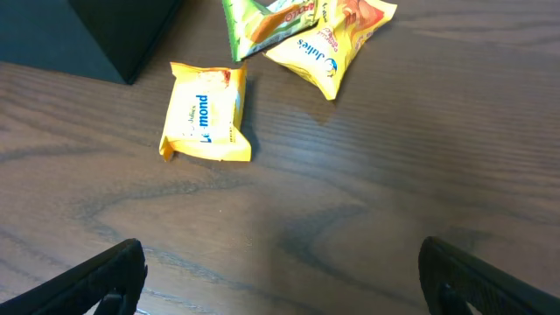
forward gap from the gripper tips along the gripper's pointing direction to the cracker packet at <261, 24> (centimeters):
17.9
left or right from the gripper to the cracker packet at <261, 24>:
left
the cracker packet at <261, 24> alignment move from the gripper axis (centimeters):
left by 1.4, up by 7.3
